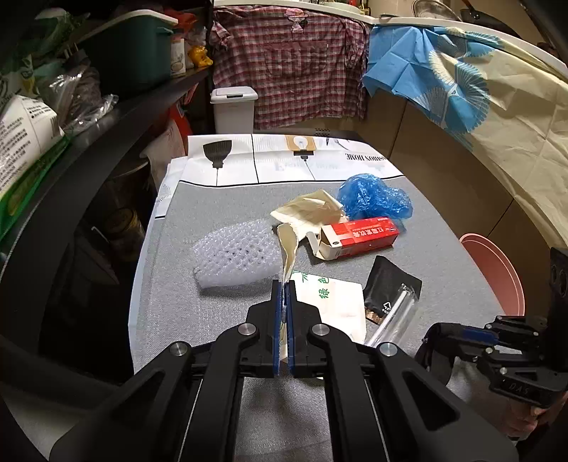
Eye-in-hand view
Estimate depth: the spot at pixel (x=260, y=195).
12.7 inches
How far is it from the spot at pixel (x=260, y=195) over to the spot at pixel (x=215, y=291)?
6.6 inches
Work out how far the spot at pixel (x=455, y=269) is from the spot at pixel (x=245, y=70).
42.8 inches
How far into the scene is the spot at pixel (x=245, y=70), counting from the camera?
32.2 inches
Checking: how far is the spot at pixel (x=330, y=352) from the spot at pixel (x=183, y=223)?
9.4 inches
